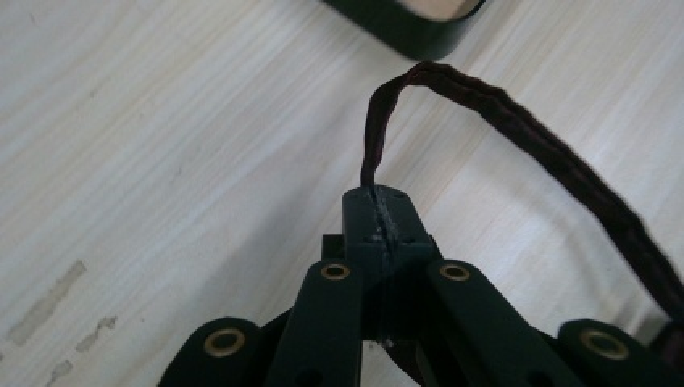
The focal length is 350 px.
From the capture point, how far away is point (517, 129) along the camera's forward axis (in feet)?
0.533

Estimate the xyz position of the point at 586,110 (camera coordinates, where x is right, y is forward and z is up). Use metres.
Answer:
(0.118, 0.168, 0.040)

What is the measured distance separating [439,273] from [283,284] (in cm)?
8.8

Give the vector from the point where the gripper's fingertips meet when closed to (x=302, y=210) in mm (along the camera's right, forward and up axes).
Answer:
(-27, 41, 0)

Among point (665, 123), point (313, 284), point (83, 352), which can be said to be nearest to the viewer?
point (313, 284)

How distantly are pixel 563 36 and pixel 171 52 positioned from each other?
19.5cm

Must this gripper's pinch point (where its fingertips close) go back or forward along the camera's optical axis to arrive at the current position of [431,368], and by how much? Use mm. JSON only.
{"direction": "back", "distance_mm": 41}

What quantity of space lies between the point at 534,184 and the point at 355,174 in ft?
0.270

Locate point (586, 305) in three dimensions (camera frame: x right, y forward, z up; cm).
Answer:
(10.5, 14.9, -4.8)

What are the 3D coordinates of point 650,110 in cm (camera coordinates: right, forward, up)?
(15.0, 16.9, 4.1)

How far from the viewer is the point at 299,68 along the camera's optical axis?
168 mm

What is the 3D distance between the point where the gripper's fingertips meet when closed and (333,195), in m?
0.045

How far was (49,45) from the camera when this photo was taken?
16.7 centimetres

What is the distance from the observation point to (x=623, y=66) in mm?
174

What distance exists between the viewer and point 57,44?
0.167m

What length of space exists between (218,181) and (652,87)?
0.214m

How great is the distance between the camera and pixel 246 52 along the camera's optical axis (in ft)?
0.555

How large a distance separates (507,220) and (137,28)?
0.198 meters

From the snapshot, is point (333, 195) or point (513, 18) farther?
point (513, 18)

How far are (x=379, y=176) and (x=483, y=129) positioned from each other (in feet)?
0.179

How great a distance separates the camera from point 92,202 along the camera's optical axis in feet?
0.501

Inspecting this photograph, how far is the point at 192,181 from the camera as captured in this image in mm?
156

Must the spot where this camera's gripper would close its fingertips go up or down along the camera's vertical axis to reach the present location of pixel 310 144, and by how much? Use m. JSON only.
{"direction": "up", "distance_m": 0.030}

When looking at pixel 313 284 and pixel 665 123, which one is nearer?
pixel 313 284

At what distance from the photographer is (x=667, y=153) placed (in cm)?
16.5

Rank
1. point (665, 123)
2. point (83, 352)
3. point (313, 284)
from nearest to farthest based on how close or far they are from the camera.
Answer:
point (313, 284)
point (83, 352)
point (665, 123)
